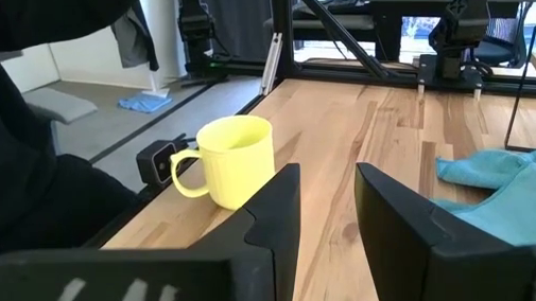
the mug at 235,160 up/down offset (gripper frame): 0.114 metres down.
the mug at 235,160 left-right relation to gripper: Left.
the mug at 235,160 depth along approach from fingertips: 0.231 metres.
